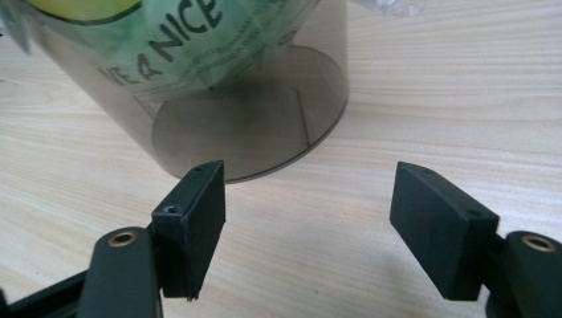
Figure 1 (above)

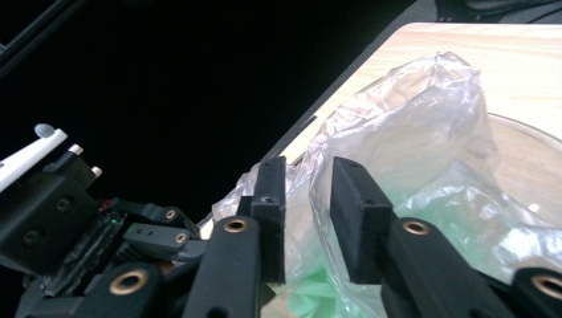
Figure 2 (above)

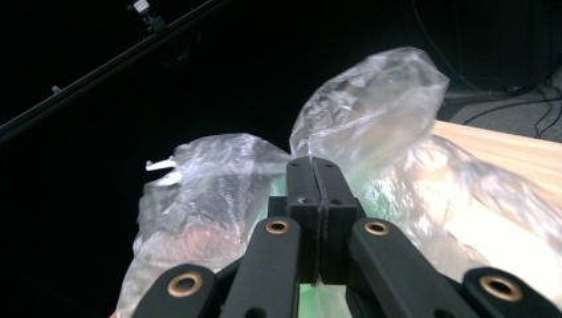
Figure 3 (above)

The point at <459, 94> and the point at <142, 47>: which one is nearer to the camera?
the point at <142, 47>
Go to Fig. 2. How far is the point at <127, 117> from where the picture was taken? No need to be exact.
roughly 33 inches
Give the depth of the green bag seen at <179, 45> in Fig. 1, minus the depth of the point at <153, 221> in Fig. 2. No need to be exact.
-3 inches
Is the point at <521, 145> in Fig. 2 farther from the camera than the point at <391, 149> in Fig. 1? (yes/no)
yes
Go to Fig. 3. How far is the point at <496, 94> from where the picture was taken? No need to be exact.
roughly 59 inches
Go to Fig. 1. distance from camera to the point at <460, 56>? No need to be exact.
roughly 7 inches
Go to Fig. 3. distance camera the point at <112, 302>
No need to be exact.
roughly 42 inches
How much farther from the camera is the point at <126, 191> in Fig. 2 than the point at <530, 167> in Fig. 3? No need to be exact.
19 inches
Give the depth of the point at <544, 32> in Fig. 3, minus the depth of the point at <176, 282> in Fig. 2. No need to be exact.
47 inches
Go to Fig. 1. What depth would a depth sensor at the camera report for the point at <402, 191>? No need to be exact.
roughly 4 inches
